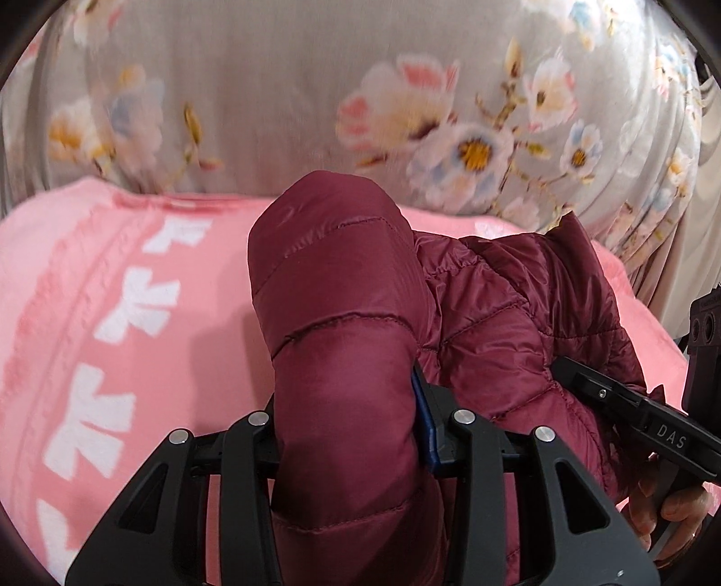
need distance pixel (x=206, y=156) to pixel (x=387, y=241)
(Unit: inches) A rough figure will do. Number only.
15
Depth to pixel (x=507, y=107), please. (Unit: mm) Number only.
355
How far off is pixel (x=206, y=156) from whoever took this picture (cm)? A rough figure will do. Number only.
35
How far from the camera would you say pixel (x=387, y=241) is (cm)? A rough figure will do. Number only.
13
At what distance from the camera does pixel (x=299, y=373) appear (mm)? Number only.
87
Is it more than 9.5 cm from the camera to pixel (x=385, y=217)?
yes
